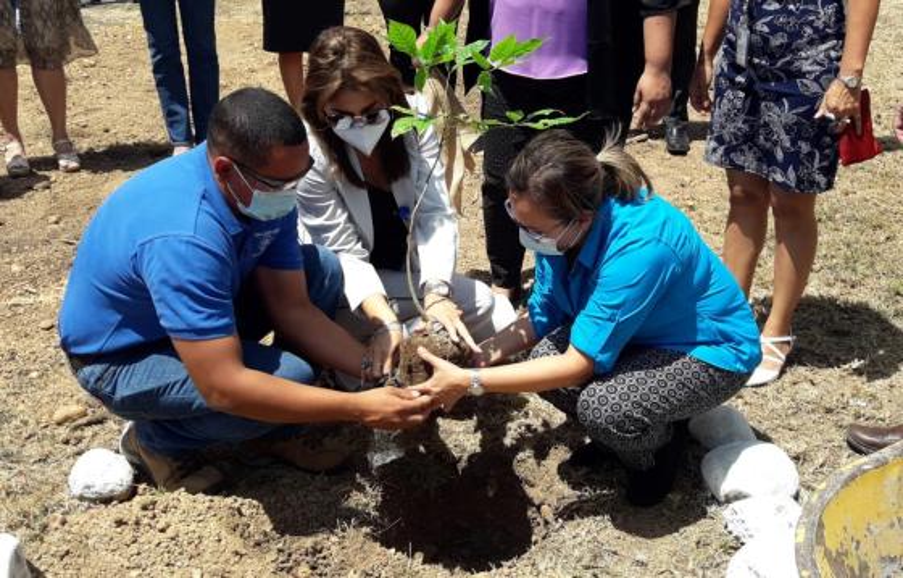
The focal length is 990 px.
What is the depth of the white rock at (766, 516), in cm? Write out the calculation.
Opposite edges: (725, 527), (798, 503)
Physical size: about 18.4 cm
Size in the image = sqrt((798 - 725)^2 + (527 - 503)^2) = 77 px
Depth = focal length * physical size / size in the image = 990 * 18.4 / 77 = 236.6 cm
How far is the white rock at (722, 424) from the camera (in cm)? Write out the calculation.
Opposite edges: (690, 433), (747, 420)
Physical size: about 16.1 cm
Size in the image = sqrt((747 - 690)^2 + (433 - 420)^2) = 58 px
Depth = focal length * physical size / size in the image = 990 * 16.1 / 58 = 274.8 cm
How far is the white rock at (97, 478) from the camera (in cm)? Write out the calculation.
Opposite edges: (68, 475), (134, 475)
Physical size: about 16.8 cm
Size in the image = 134 - 68 = 66 px
Depth = focal length * physical size / size in the image = 990 * 16.8 / 66 = 252.0 cm
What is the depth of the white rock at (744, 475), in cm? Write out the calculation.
Opposite edges: (701, 474), (795, 466)
Physical size: about 23.7 cm
Size in the image = sqrt((795 - 701)^2 + (474 - 466)^2) = 94 px
Depth = focal length * physical size / size in the image = 990 * 23.7 / 94 = 249.6 cm
